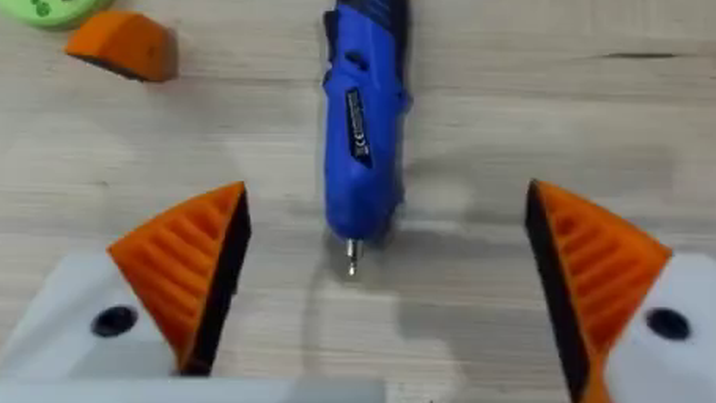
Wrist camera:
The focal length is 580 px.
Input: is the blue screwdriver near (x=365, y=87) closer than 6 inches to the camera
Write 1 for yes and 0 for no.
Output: 0
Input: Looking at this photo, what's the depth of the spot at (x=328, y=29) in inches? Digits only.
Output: 14.9
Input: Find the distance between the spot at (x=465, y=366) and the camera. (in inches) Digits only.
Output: 15.8
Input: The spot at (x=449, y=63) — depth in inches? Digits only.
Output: 15.6
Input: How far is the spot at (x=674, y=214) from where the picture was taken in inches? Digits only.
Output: 15.2
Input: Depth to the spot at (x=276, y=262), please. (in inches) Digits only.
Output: 16.1
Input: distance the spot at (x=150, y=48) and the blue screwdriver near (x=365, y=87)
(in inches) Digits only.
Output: 5.7
